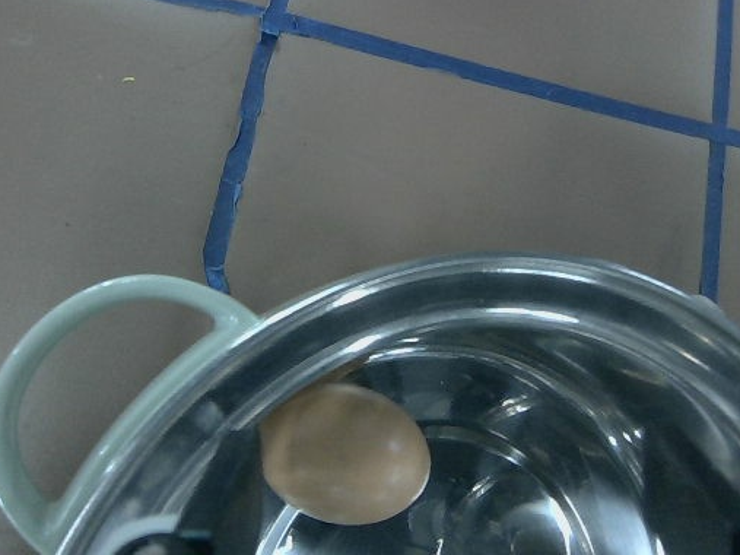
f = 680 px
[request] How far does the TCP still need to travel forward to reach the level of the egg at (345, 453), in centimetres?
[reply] approximately 6.3cm
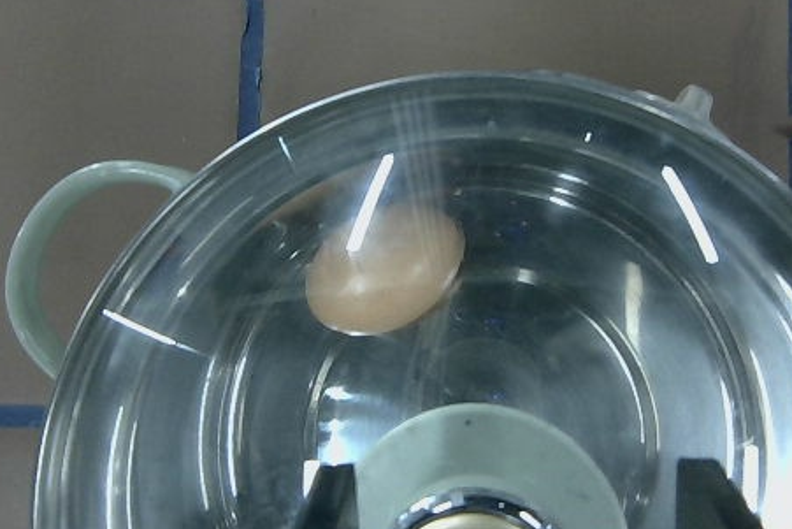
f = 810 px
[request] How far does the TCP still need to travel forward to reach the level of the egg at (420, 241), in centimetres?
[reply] approximately 11.2cm
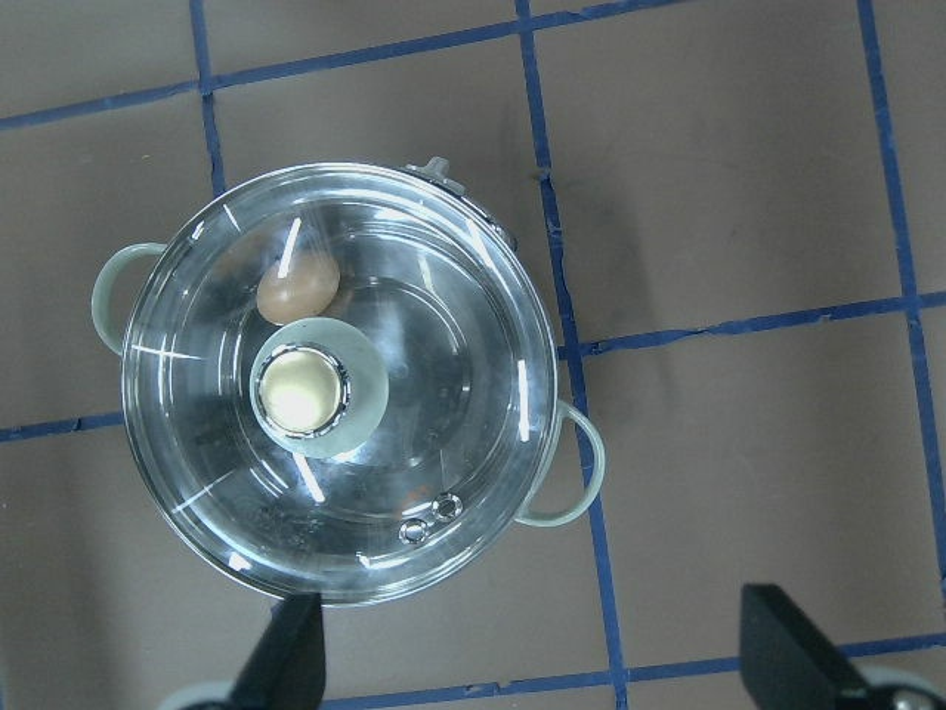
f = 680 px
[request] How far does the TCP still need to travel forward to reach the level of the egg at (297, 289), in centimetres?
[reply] approximately 27.8cm
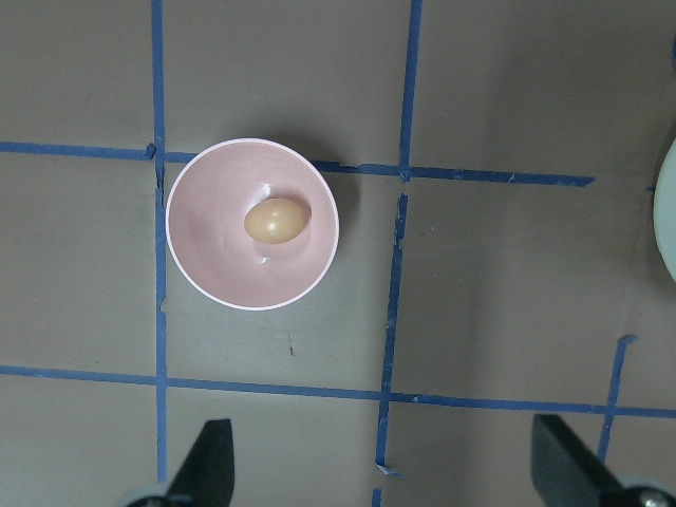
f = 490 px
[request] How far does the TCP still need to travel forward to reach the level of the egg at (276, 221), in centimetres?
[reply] approximately 30.3cm
